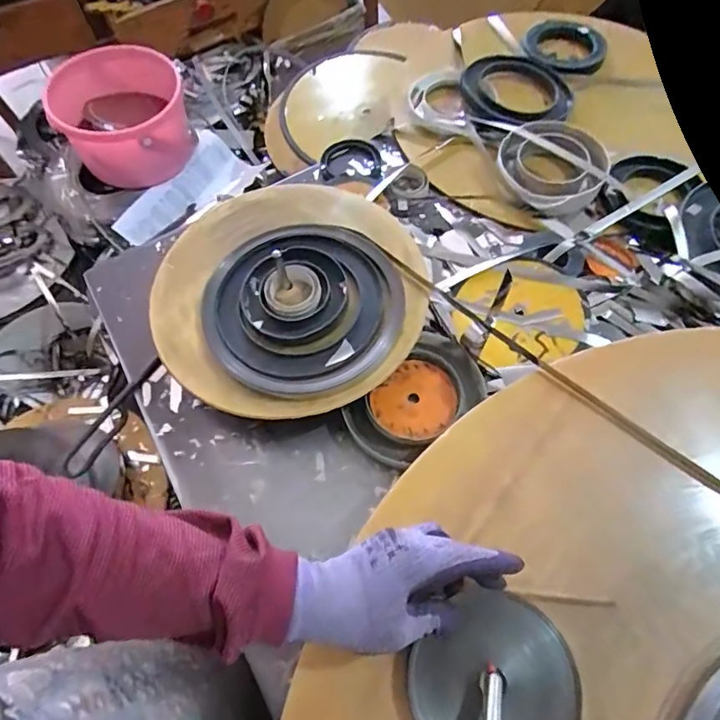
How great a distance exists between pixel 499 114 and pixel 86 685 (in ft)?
2.559

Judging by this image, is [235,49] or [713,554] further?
[235,49]

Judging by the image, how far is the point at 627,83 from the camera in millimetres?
775

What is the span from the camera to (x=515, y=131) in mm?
673

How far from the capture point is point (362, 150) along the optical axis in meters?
0.707

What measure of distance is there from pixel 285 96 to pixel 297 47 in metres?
0.331

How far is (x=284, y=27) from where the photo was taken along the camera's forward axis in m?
1.095

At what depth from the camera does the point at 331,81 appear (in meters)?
0.949

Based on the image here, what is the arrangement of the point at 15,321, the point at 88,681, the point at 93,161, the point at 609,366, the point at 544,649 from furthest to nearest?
the point at 15,321 → the point at 93,161 → the point at 609,366 → the point at 88,681 → the point at 544,649

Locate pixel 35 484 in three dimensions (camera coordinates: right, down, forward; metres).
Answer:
(-0.186, 0.072, 0.291)

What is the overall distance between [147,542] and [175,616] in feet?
0.152

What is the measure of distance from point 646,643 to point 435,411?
25.0 cm

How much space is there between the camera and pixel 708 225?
1.954 ft

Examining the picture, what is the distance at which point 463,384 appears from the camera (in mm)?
524

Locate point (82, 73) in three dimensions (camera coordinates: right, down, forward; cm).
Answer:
(-46.5, -48.0, 84.9)

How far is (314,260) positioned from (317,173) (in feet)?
0.686

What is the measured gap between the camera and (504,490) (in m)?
0.436

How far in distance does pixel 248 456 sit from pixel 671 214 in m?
0.544

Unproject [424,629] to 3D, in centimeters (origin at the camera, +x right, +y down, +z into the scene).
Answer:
(4.5, 18.7, 35.3)

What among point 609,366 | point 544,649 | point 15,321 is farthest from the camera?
point 15,321

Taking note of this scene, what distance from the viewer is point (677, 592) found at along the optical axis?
0.388m

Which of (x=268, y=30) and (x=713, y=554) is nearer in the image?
(x=713, y=554)

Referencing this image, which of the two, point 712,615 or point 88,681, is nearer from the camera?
point 712,615
